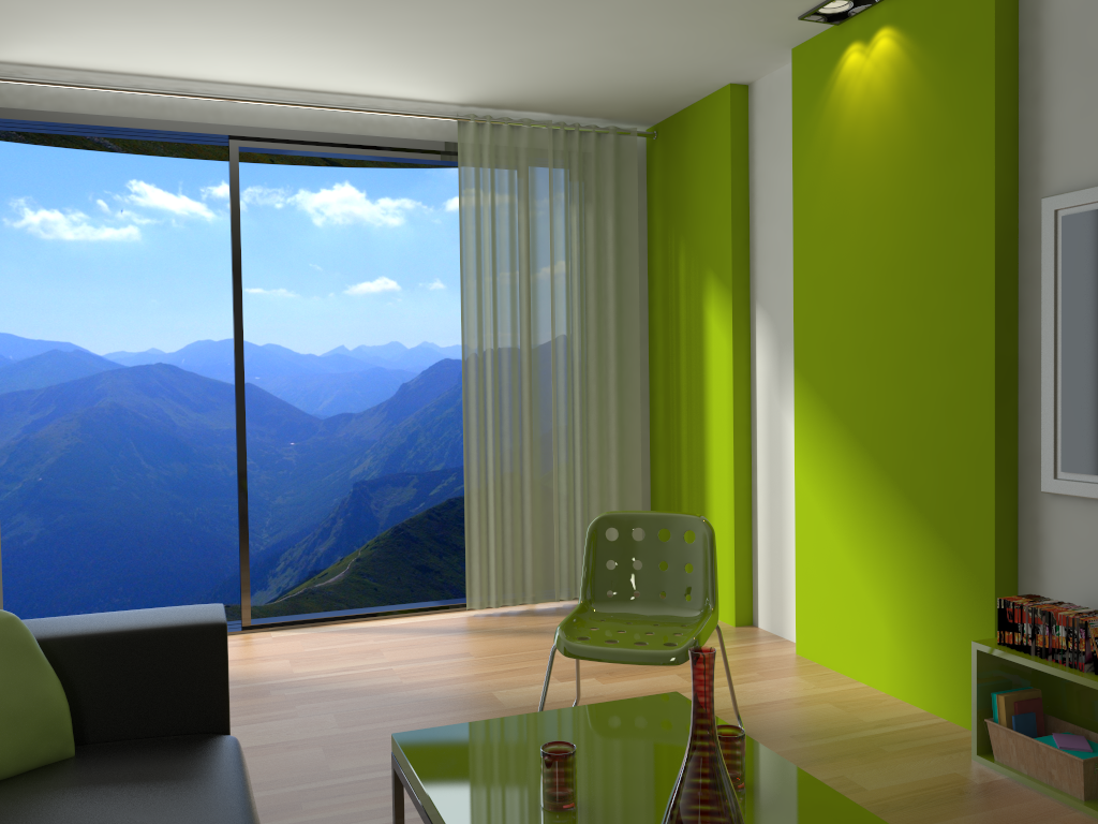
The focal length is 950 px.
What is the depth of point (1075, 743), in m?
2.79
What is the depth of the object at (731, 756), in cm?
204.8
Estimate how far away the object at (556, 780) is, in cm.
196.8
